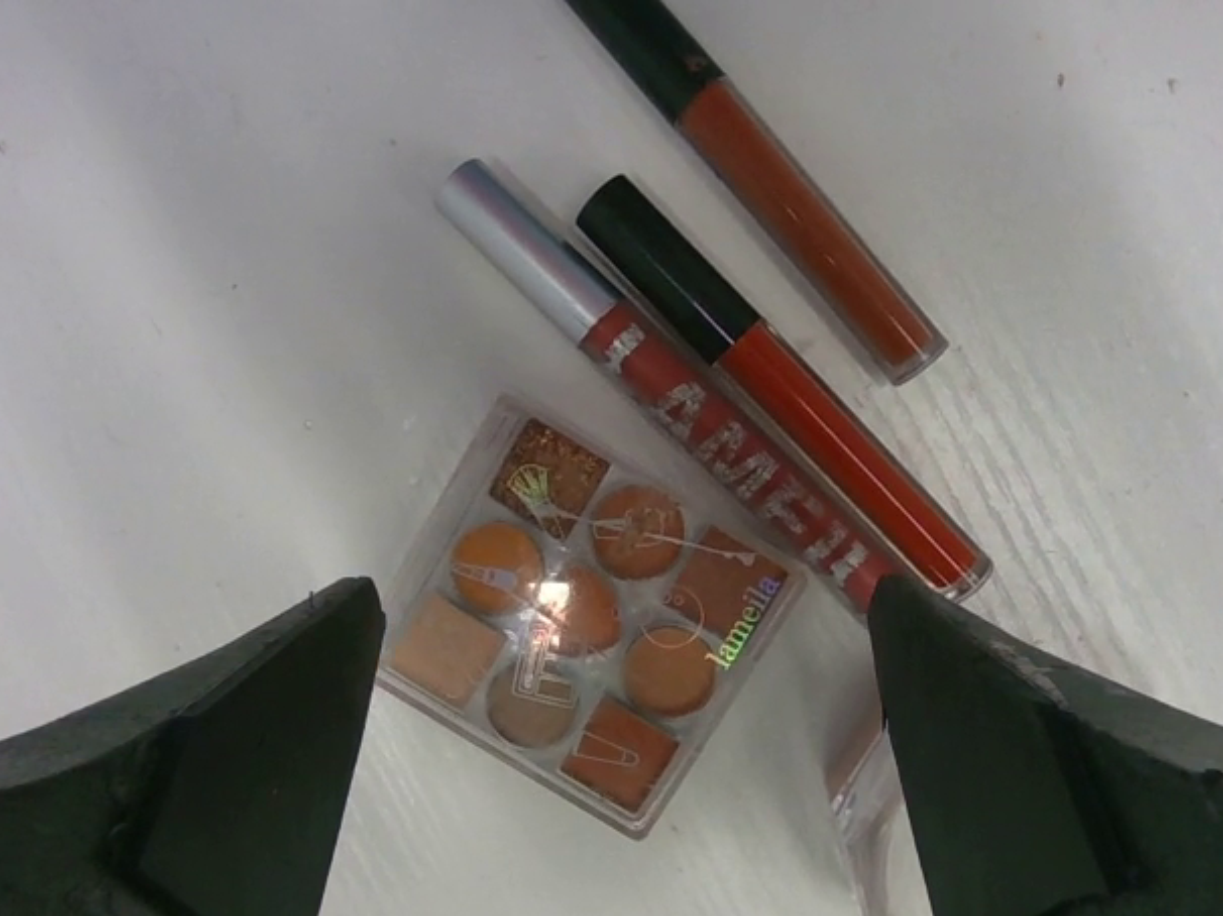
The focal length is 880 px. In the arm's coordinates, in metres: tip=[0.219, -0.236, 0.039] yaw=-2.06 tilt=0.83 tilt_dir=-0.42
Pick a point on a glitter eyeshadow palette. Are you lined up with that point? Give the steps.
Glitter eyeshadow palette: at (588, 600)
Going straight down, the gripper lands at: (635, 573)
Gap right in the picture ~ -0.010 m
Gap up in the picture ~ -0.005 m
Picture right, in the arm's axes = (cos(yaw), sin(yaw)) = (cos(-2.06), sin(-2.06)) = (-0.470, -0.883)
Picture up, in the arm's axes = (-sin(yaw), cos(yaw)) = (0.883, -0.470)
Move = gap right * picture right + gap up * picture up = -0.010 * (-0.470, -0.883) + (-0.005) * (0.883, -0.470) = (0.000, 0.011) m
New position = tip + move = (0.219, -0.236) + (0.000, 0.011) = (0.219, -0.225) m
Length of the move = sqrt(0.000**2 + 0.011**2) = 0.011 m
Lined up (within 0.02 m)? 0.011 < 0.02, so yes
